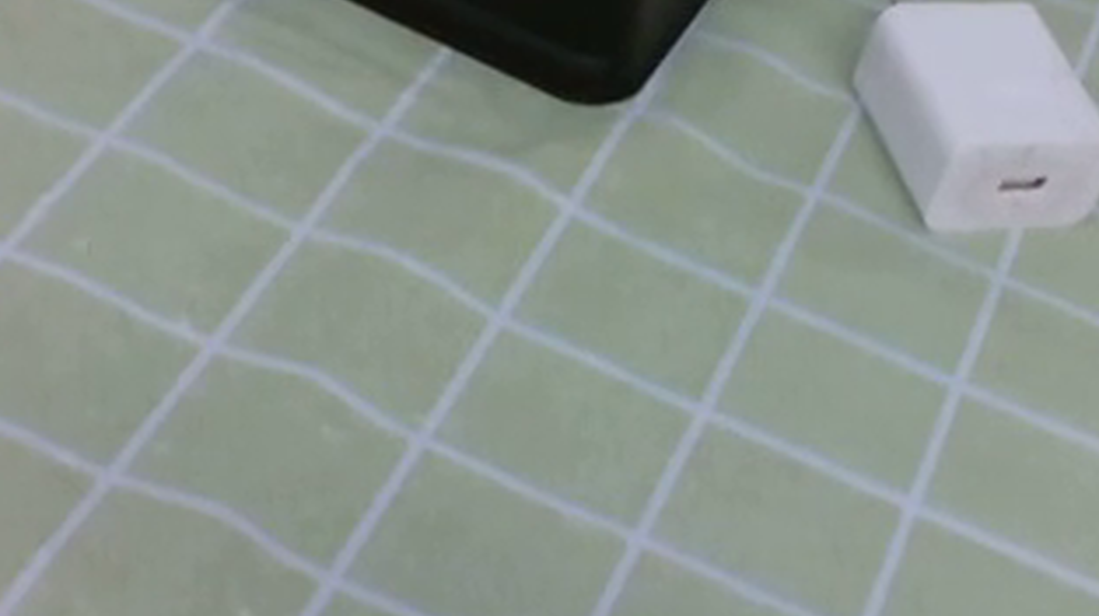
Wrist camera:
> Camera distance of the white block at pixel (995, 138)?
49.5 cm.
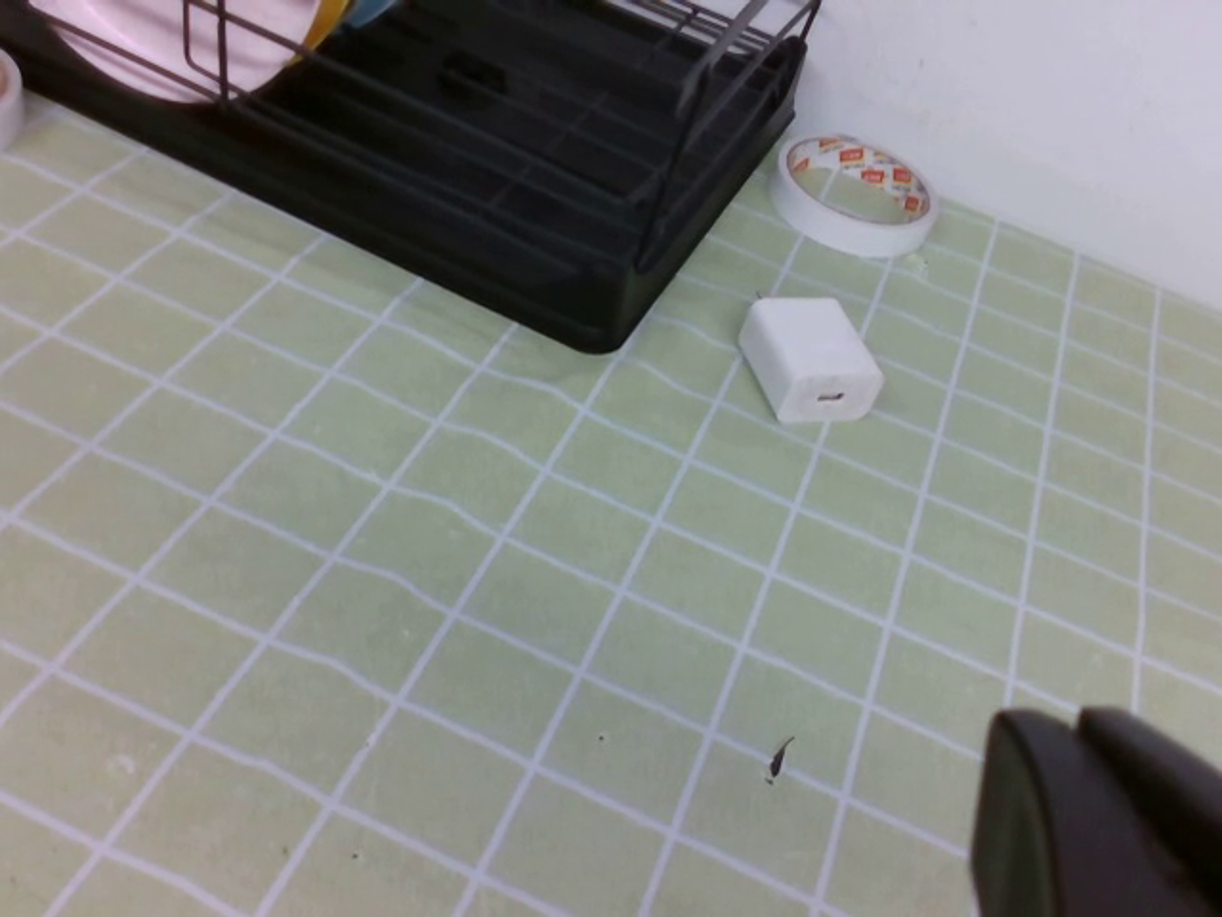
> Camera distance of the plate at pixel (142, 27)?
51.5 cm.
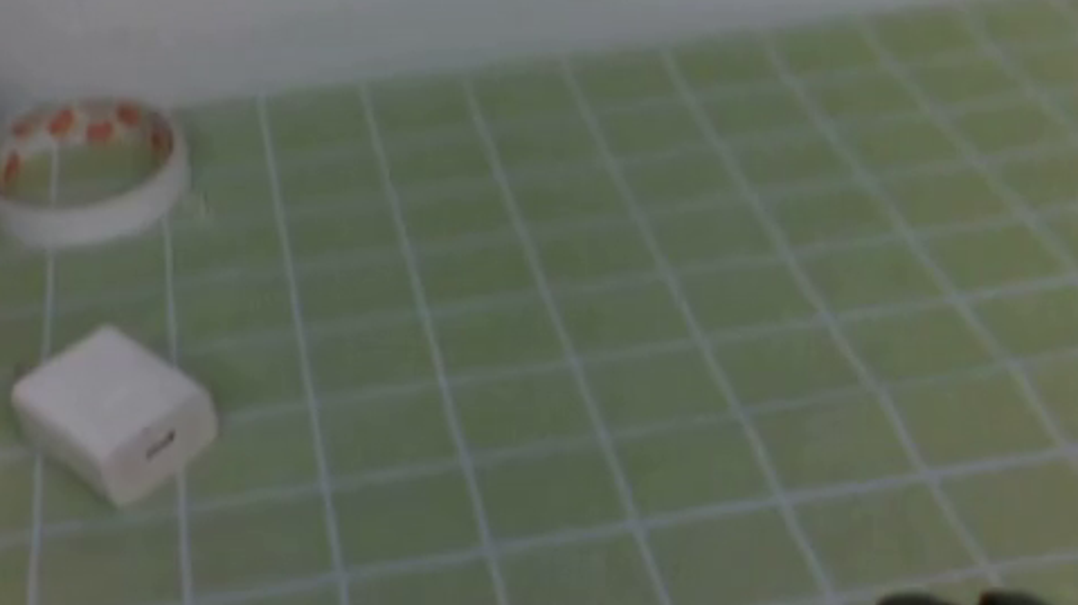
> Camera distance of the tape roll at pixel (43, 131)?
62.3 cm.
